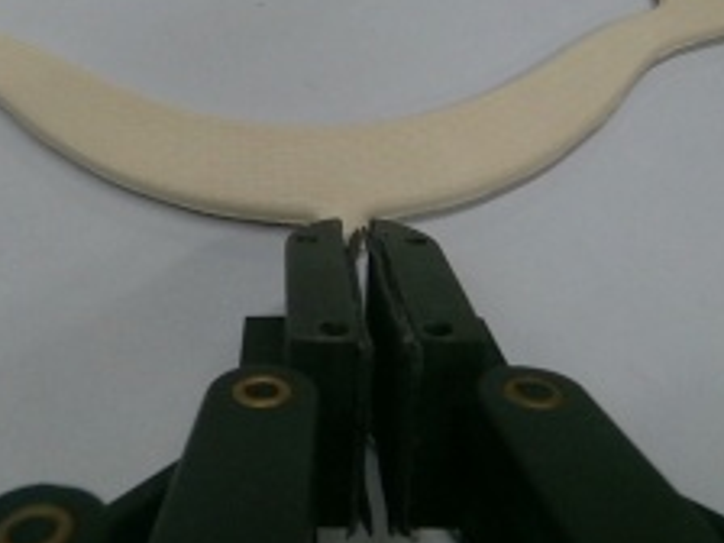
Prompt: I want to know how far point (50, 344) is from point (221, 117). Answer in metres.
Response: about 0.044 m

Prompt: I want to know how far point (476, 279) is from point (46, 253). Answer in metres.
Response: about 0.061 m

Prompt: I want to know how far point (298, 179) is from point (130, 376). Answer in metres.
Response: about 0.037 m

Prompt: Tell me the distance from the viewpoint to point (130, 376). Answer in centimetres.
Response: about 8.9 cm

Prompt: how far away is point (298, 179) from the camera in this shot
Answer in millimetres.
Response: about 103 mm

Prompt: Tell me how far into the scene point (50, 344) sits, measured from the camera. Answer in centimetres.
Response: about 10.1 cm

